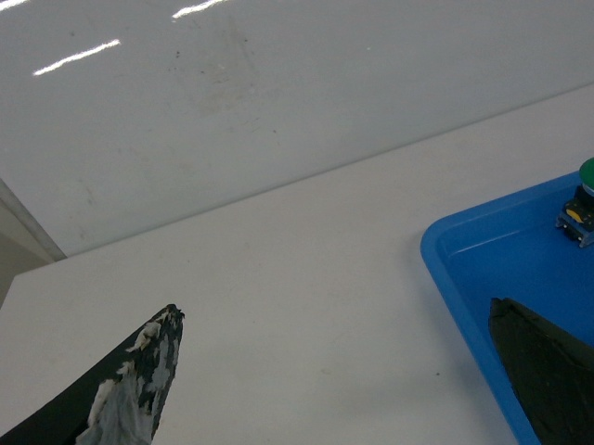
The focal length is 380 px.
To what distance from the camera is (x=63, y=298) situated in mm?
474

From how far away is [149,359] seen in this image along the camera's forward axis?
0.263 feet

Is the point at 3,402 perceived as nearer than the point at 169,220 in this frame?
Yes

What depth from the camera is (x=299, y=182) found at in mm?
482

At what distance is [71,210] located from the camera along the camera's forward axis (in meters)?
0.508

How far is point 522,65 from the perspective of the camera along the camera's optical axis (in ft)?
1.455

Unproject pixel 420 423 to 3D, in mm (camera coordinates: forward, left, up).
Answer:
(280, -86, -144)

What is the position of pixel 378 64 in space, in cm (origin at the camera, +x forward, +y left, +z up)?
(43.2, -8.4, 19.5)

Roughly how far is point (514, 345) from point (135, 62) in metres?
0.459

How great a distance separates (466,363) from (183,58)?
1.369 feet

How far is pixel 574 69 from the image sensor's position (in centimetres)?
44.9

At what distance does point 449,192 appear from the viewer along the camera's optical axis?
0.402 metres

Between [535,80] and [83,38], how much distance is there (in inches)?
20.59

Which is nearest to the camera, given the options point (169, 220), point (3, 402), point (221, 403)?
point (221, 403)

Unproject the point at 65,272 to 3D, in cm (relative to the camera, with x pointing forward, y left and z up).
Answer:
(50.5, 32.6, -5.5)

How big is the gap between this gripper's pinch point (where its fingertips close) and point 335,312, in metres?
0.262

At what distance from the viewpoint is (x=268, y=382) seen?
1.096 feet

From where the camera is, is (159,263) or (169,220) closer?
(159,263)

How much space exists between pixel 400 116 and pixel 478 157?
0.108m

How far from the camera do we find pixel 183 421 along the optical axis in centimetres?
33.4

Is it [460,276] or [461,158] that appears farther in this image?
[461,158]

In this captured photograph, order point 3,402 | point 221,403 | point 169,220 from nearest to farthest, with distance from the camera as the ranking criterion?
point 221,403 < point 3,402 < point 169,220

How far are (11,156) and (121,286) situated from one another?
0.704ft

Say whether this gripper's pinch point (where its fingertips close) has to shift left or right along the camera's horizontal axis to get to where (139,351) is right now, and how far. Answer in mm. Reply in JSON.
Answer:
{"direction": "left", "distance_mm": 43}

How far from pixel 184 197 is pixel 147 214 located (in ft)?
0.200

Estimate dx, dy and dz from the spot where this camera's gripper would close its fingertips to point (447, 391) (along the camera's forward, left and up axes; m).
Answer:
(0.186, -0.100, -0.101)

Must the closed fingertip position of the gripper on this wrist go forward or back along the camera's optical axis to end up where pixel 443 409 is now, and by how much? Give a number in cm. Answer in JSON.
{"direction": "forward", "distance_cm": 18.0}
